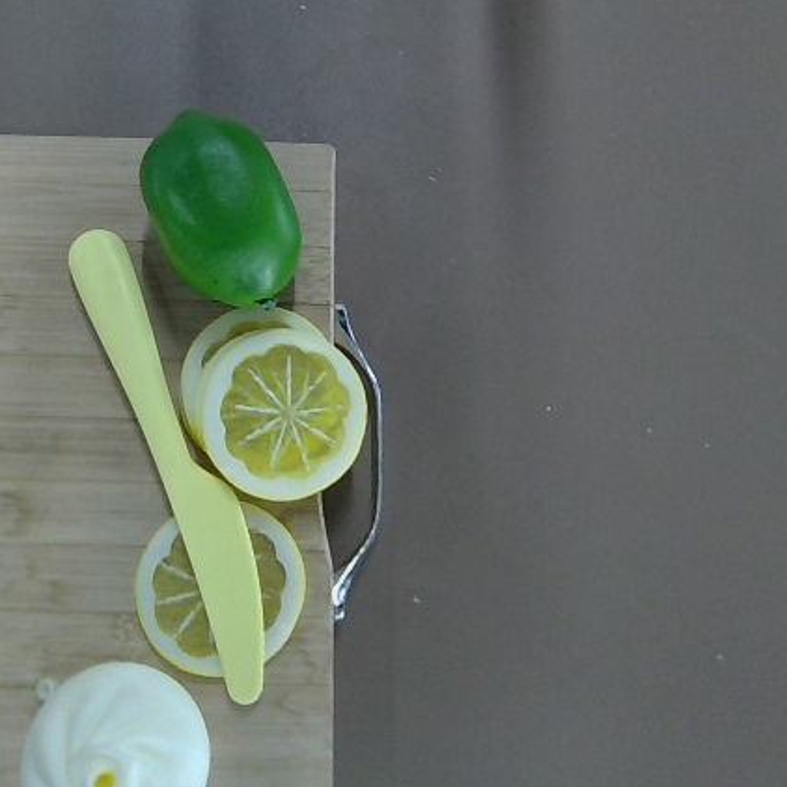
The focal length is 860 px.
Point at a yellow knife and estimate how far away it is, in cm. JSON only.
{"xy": [207, 508], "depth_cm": 30.1}
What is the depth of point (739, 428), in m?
0.334
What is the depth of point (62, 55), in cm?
36.1
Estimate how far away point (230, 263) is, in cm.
28.6
